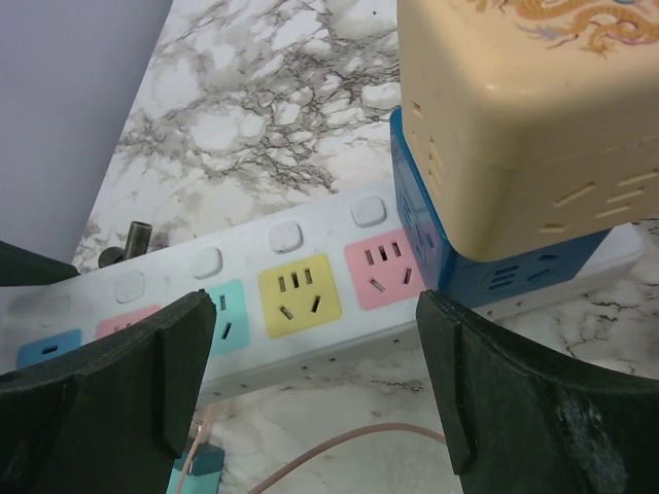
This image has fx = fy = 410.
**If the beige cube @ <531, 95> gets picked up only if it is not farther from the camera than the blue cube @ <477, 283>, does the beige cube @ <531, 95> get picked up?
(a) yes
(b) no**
a

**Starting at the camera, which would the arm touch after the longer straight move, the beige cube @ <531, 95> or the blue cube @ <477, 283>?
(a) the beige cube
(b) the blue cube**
b

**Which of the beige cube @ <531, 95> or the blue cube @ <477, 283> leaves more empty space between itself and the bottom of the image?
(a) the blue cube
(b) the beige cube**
b

